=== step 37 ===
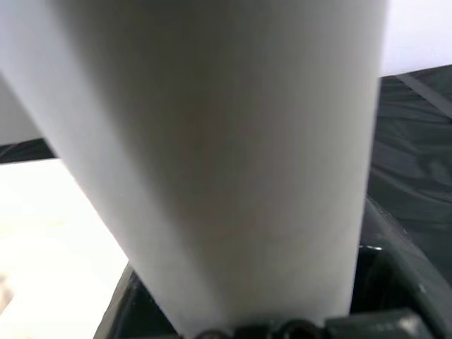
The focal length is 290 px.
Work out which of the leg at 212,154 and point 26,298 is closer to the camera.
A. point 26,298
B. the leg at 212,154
B. the leg at 212,154
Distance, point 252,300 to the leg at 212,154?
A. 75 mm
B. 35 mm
B. 35 mm
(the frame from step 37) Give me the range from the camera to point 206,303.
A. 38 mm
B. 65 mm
B. 65 mm
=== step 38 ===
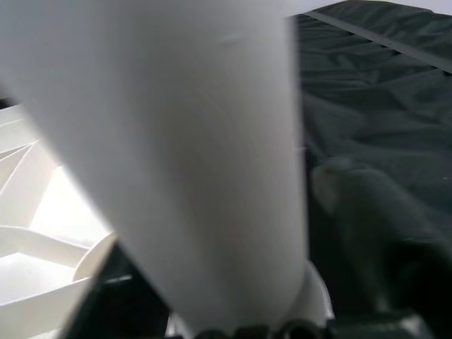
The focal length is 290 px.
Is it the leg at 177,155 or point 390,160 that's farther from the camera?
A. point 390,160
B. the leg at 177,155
A. point 390,160
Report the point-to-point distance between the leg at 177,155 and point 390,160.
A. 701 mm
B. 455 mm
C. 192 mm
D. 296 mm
C. 192 mm
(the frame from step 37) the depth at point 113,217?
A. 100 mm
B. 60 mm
B. 60 mm
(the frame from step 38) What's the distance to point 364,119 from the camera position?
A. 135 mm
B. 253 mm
B. 253 mm
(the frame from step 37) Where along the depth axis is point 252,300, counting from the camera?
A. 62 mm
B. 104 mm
A. 62 mm
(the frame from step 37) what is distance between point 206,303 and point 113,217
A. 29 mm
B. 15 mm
A. 29 mm
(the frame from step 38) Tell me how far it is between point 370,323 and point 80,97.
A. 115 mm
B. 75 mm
B. 75 mm
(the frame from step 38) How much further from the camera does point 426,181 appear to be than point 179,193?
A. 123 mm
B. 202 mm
A. 123 mm
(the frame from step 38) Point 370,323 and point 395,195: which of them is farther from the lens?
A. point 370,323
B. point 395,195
B. point 395,195
